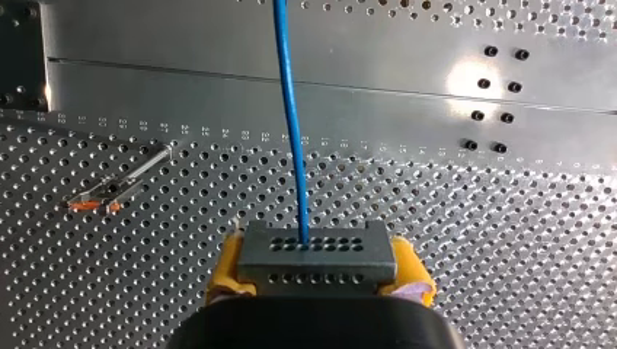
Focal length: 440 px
Operator: Which of these two is further from the camera: the point at (520, 306), the point at (117, 130)?
Robot: The point at (520, 306)
Operator: Which of these two is further from the camera: the point at (156, 37), the point at (476, 246)?
Robot: The point at (476, 246)
Operator: Which of these two is further from the camera: the point at (563, 284), the point at (432, 93)?
Robot: The point at (563, 284)
Operator: Give me the depth of the point at (335, 159). Use inches.
Robot: About 17.6in
Operator: need distance the point at (476, 246) to the point at (156, 37)
Use inches.
Robot: About 15.3in
